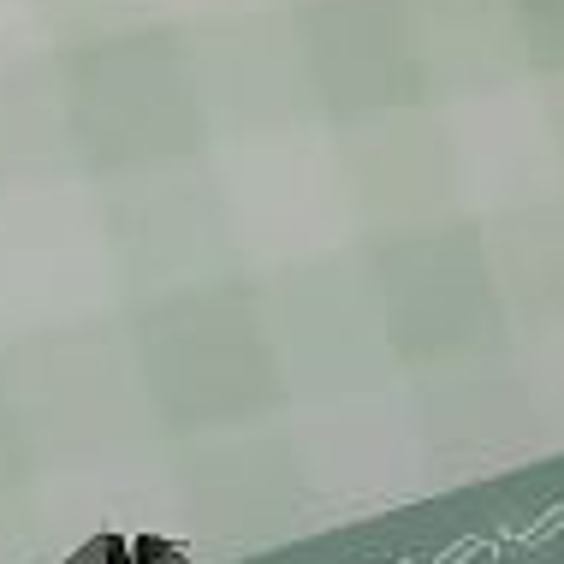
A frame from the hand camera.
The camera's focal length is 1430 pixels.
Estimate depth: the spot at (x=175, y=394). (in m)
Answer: about 0.403m
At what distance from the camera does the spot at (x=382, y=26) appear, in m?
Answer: about 0.455m
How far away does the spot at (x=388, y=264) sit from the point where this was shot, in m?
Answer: about 0.438m
